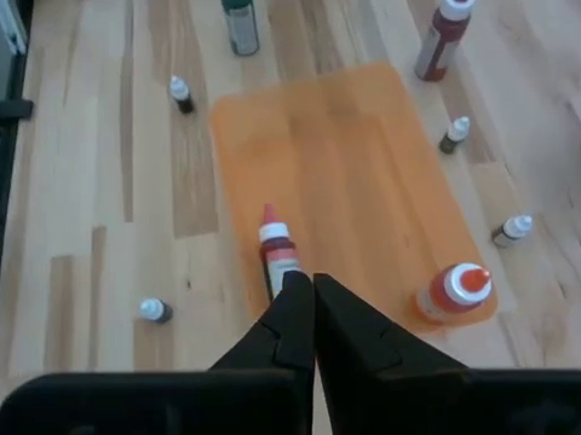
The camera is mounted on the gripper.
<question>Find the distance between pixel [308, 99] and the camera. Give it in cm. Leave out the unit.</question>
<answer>45.2</answer>
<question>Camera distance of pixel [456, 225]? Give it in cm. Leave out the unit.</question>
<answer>39.2</answer>
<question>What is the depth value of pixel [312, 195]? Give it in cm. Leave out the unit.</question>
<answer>41.0</answer>
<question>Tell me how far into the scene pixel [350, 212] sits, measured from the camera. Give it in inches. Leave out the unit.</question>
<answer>15.8</answer>
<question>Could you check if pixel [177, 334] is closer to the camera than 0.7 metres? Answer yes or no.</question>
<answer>Yes.</answer>
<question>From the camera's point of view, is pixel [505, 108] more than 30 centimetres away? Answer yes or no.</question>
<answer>Yes.</answer>
